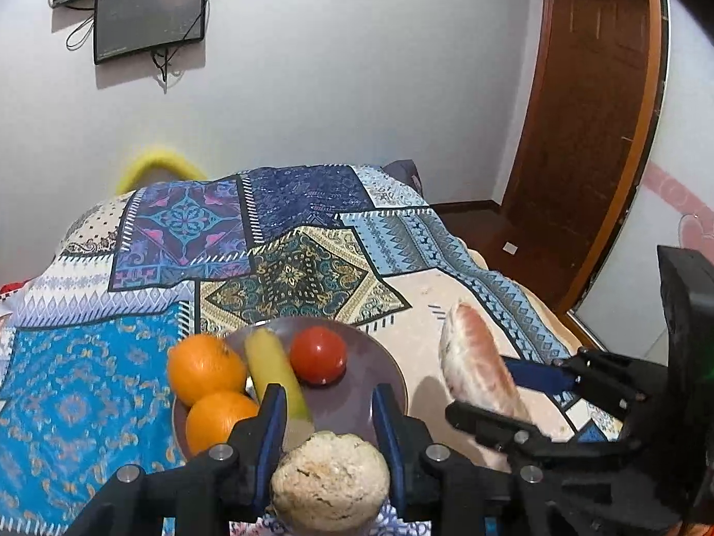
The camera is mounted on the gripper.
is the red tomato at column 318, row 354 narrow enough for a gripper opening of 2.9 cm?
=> nope
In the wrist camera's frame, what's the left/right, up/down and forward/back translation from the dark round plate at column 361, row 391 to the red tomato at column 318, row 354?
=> 3.6 cm left, 3.4 cm up, 1.2 cm back
